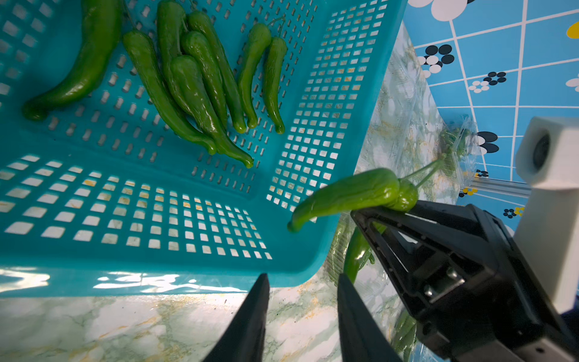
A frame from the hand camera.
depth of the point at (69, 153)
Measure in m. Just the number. 0.16
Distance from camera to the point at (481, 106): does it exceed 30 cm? Yes.
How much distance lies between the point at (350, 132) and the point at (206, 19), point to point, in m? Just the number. 0.18
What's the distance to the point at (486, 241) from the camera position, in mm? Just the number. 127
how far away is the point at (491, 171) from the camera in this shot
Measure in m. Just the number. 0.71
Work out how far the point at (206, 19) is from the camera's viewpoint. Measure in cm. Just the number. 19
